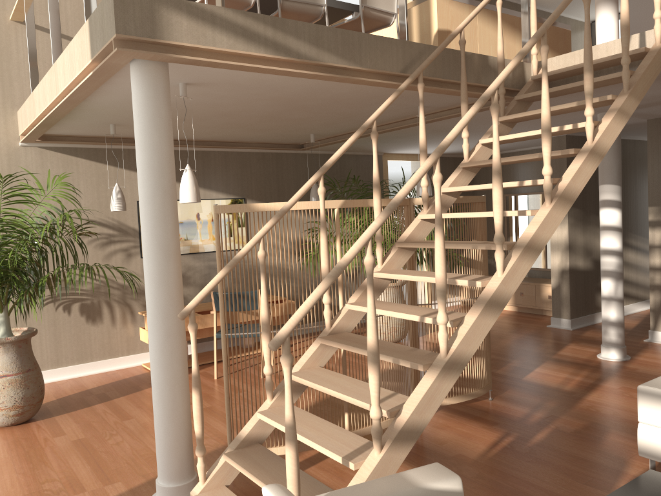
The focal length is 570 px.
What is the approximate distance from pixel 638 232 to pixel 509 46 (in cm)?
358

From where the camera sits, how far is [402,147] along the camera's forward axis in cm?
768

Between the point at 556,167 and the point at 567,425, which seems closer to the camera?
the point at 567,425

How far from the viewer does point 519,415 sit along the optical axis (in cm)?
424

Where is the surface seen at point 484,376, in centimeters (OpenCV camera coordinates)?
(120, 101, 447)

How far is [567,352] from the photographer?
597 cm

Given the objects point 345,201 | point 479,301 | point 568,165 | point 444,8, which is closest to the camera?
point 479,301

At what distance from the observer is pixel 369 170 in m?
8.17

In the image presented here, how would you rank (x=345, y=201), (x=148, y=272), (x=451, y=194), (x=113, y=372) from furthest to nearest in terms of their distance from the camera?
(x=113, y=372) > (x=451, y=194) > (x=345, y=201) > (x=148, y=272)

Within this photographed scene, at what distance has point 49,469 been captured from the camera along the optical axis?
12.2 ft

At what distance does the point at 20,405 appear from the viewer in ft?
14.7

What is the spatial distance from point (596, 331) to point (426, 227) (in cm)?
412

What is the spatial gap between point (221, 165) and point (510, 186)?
167 inches

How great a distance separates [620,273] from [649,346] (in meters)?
1.09

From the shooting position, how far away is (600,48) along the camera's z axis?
13.7 ft

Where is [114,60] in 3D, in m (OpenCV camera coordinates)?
(-1.11, -0.97, 2.95)

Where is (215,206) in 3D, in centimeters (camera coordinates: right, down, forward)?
(-68, -25, 340)

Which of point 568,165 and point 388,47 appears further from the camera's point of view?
point 568,165

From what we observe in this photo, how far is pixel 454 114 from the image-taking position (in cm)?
522

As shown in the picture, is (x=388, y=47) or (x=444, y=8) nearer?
(x=388, y=47)

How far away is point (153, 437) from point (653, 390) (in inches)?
128

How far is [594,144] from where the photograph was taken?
3.29 metres

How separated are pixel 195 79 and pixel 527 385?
143 inches
